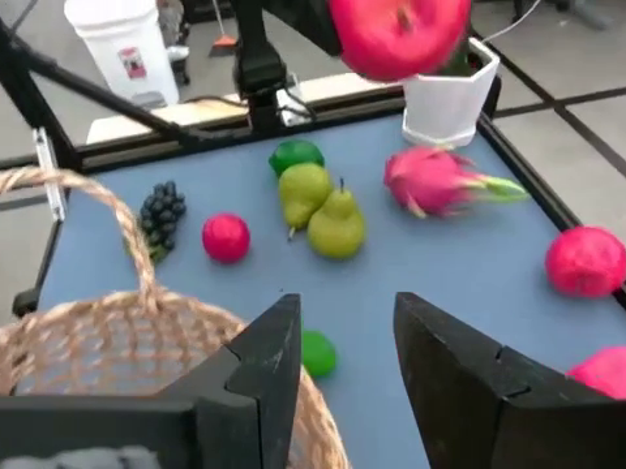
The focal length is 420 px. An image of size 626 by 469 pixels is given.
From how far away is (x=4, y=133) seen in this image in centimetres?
236.8

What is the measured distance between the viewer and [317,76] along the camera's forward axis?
2604 millimetres

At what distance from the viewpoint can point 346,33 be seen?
0.231m

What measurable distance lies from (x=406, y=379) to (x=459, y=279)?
0.476 metres

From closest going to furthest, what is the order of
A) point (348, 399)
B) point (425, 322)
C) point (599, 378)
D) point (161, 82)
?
point (425, 322) < point (599, 378) < point (348, 399) < point (161, 82)

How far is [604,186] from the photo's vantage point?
180.4 centimetres

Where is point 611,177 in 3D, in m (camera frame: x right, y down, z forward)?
(1.291, -0.246, 1.836)

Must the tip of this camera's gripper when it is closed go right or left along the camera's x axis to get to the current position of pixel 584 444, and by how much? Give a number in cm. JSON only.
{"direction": "right", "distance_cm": 1.9}

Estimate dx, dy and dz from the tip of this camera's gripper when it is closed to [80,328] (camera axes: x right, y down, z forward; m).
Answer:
(-0.194, 0.056, 0.221)

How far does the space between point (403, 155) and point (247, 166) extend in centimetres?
27.7

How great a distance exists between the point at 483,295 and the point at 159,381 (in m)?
0.386

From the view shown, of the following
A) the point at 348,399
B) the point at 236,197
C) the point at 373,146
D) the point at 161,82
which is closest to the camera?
the point at 348,399

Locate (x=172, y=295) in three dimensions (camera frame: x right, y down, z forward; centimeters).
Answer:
(-10.8, 4.7, 32.3)

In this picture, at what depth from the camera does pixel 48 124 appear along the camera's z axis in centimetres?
67.4

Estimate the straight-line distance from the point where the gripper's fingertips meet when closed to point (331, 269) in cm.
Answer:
46.0

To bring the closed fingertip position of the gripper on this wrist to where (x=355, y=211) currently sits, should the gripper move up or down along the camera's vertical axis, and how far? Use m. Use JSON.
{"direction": "up", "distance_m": 0.049}

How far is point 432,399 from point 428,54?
199 mm

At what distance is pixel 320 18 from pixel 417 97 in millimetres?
458

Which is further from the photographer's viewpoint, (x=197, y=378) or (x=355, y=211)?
(x=355, y=211)

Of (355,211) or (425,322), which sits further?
(355,211)

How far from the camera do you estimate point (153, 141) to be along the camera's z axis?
77.3cm

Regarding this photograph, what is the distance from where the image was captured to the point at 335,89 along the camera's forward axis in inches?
34.07

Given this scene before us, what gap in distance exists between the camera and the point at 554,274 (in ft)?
1.627

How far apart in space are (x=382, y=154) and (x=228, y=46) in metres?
2.682

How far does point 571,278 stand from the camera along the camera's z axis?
1.581ft

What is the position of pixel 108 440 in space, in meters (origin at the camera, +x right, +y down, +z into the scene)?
(-0.017, 0.017, 0.035)

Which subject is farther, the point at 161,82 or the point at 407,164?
the point at 161,82
